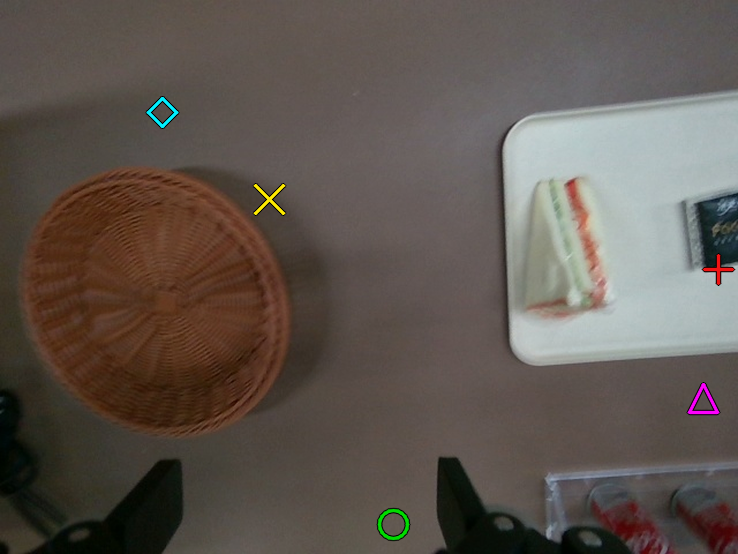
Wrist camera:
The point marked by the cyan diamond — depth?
about 47.4 centimetres
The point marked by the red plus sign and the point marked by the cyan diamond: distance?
about 61.2 centimetres
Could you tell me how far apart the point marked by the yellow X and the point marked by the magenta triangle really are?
about 53.4 centimetres
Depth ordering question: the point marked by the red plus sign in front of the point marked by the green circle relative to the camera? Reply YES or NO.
YES
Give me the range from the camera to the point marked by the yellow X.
about 48.6 centimetres
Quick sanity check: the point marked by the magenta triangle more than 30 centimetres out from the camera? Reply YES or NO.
YES
